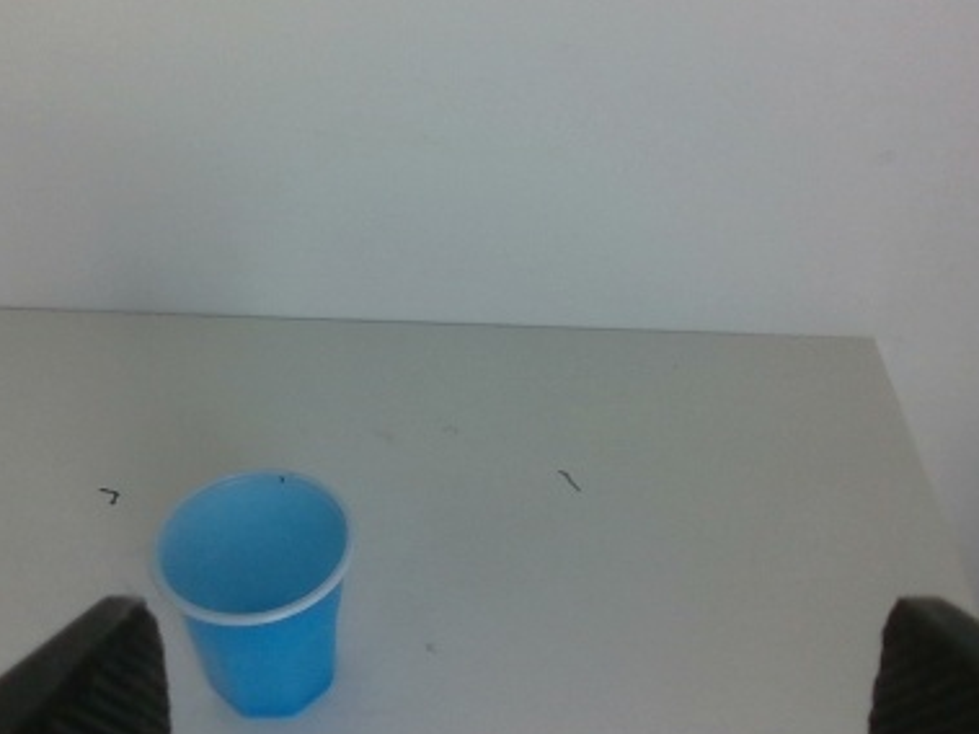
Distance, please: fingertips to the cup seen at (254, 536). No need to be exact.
35 centimetres
